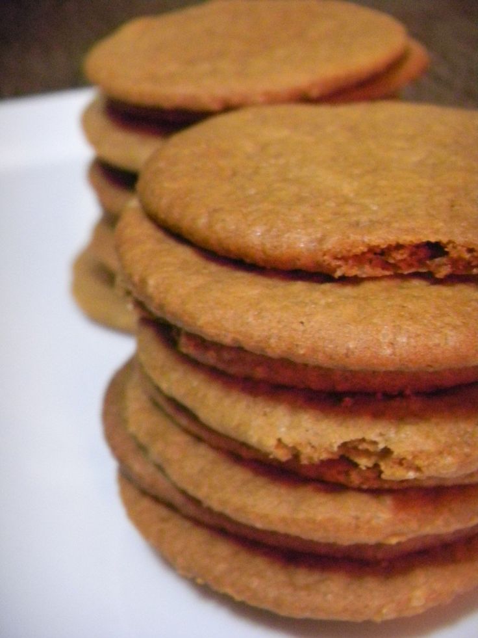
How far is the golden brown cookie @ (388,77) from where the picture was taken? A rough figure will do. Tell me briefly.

It's roughly 23 centimetres from the lens.

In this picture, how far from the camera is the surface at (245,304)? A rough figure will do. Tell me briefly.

Estimated at 16 centimetres.

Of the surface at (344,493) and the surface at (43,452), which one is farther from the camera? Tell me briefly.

The surface at (43,452), by depth.

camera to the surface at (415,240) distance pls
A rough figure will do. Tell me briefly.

The depth is 16 centimetres.

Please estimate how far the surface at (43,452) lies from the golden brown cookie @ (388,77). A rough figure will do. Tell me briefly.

Close to 10 centimetres.

